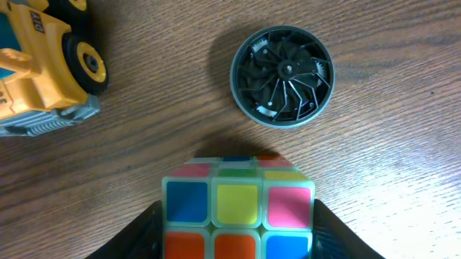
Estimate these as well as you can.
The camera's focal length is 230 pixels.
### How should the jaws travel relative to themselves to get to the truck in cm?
8.0 cm left, 5.2 cm up and 3.5 cm forward, gripper frame.

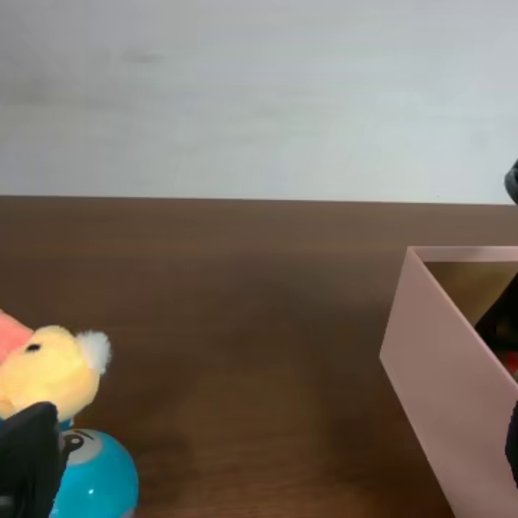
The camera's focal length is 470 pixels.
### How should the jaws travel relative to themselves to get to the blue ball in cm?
8.6 cm left, 11.1 cm down and 7.1 cm forward, gripper frame.

